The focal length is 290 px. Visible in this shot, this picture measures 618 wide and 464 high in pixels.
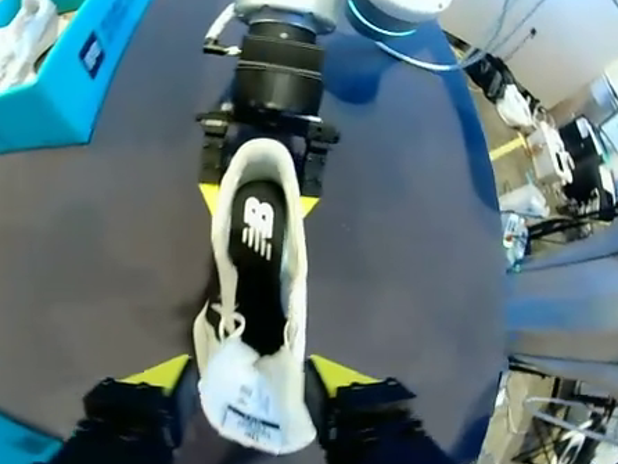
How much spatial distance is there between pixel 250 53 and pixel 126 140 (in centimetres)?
21.7

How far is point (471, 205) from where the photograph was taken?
41.6cm

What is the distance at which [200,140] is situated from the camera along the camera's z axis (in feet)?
1.09

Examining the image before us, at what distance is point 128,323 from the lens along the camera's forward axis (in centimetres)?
26.6

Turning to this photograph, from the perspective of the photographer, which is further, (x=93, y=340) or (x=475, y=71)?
(x=475, y=71)

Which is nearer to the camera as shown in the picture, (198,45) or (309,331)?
(309,331)

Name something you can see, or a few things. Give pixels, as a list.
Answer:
- raised tongue (251, 406)

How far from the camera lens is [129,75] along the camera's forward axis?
329 mm

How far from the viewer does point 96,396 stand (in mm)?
64

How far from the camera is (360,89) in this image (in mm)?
411

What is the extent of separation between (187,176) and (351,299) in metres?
0.24

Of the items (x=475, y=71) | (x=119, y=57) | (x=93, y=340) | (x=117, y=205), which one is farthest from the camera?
(x=475, y=71)

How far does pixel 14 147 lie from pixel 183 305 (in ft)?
1.17

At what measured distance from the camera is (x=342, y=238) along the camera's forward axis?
347mm

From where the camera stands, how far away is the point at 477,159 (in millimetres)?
444

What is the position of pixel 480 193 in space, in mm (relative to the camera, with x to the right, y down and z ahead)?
(289, -66, 428)

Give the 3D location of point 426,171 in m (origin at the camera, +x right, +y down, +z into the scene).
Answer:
(0.176, -0.089, 0.404)
